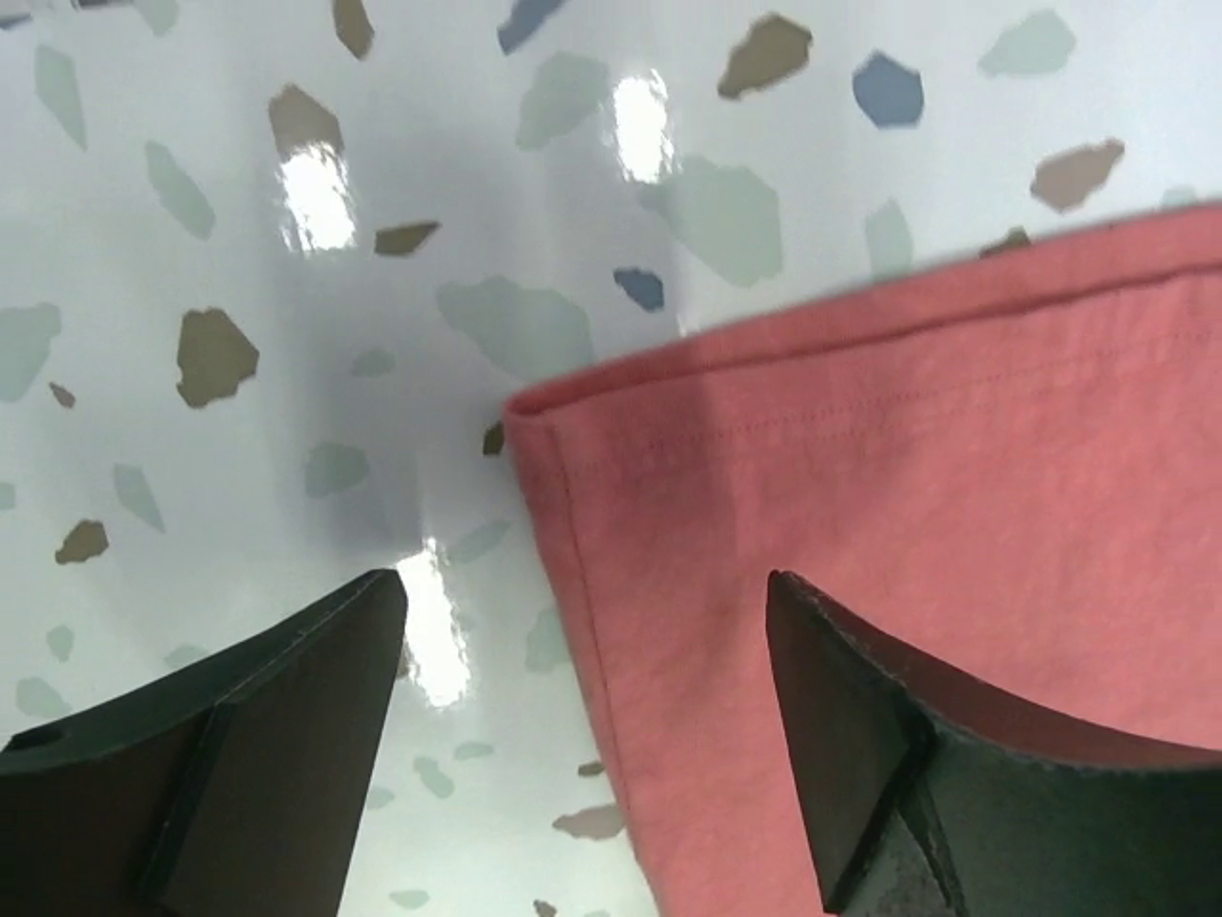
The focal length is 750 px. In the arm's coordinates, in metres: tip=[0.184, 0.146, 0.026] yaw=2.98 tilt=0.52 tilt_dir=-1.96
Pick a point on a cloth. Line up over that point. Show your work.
Cloth: at (974, 447)
Going straight down, the gripper lands at: (575, 551)
Error right in the picture ~ 0.093 m
Error up in the picture ~ 0.020 m
Picture right, in the arm's axes = (cos(yaw), sin(yaw)) = (cos(2.98), sin(2.98)) = (-0.987, 0.161)
Picture up, in the arm's axes = (-sin(yaw), cos(yaw)) = (-0.161, -0.987)
Move = error right * picture right + error up * picture up = 0.093 * (-0.987, 0.161) + 0.020 * (-0.161, -0.987) = (-0.095, -0.005) m
New position = tip + move = (0.184, 0.146) + (-0.095, -0.005) = (0.089, 0.141) m
Length of the move = sqrt((-0.095)**2 + (-0.005)**2) = 0.095 m
Lined up already (within 0.02 m)? 0.095 >= 0.02, so no
